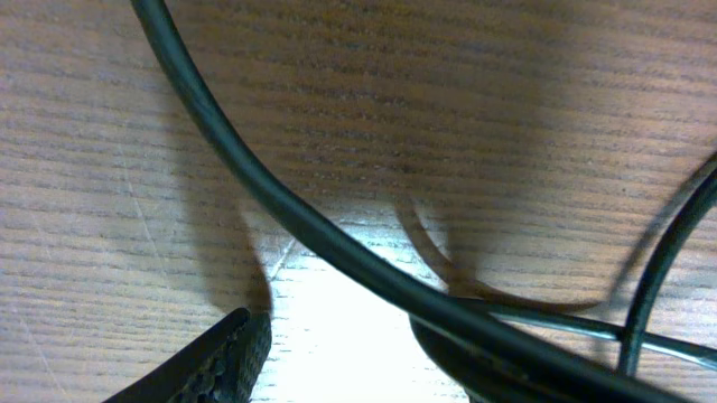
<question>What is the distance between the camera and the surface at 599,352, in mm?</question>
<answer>about 113 millimeters</answer>
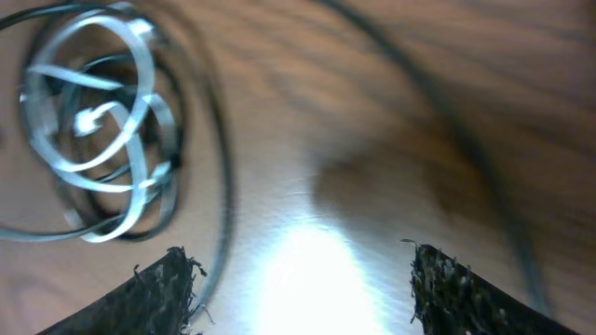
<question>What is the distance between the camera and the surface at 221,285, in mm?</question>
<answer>about 161 millimeters</answer>
